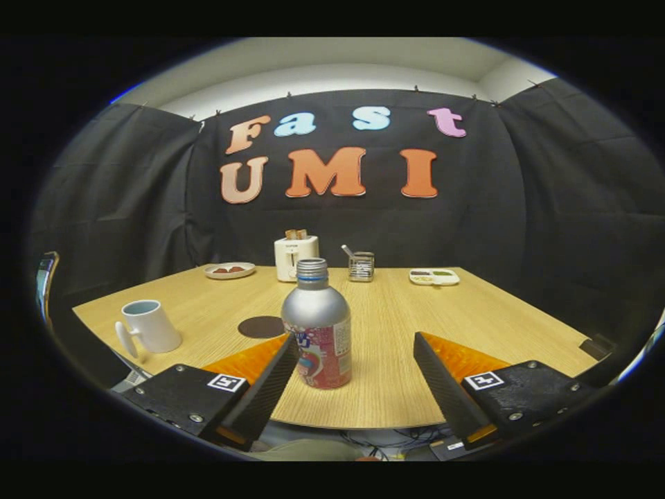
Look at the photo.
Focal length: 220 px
<question>i need the depth for the table @ (385, 326)</question>
<answer>0.380 meters</answer>
<question>i need the depth for the spot at pixel (402, 243)</question>
<answer>0.909 meters</answer>
<question>i need the depth for the divided tray @ (433, 276)</question>
<answer>0.638 meters</answer>
